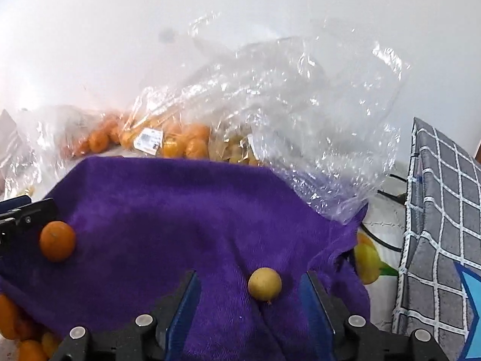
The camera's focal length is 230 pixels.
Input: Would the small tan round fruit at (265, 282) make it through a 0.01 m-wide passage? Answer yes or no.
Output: No
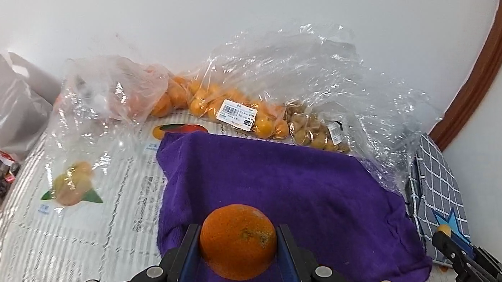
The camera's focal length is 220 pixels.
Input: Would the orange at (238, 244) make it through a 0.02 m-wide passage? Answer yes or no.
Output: No
